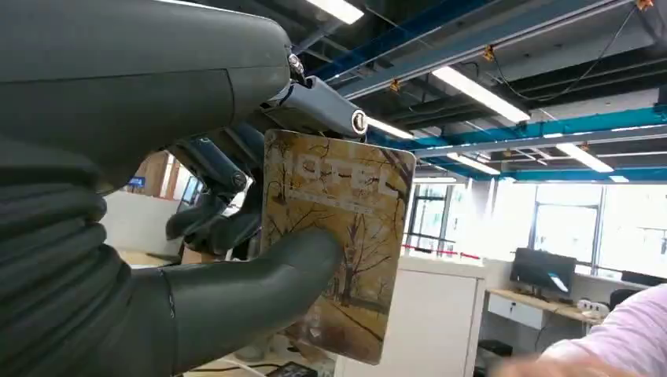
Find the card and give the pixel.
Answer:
(347, 236)

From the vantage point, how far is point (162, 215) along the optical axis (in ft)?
4.691

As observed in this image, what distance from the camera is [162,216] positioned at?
4.689 feet
